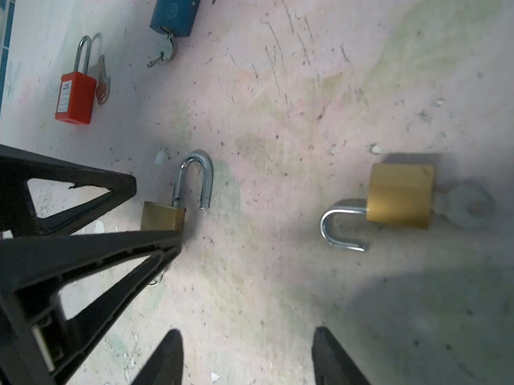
To carry something from the red padlock at x=76, y=96 over to the small brass padlock at x=399, y=195, which direction in the camera image does the arm travel, right or left? right
Would tapping the small brass padlock at x=399, y=195 from the right move it closer to the middle of the image? yes
If a wipe transition reveals the image starting from the right edge, is the gripper revealed before or after the key at x=468, y=209? after
If this photo were mirrored left-to-right, would the red padlock at x=76, y=96 appear on the left or right of the key at x=468, y=209? right
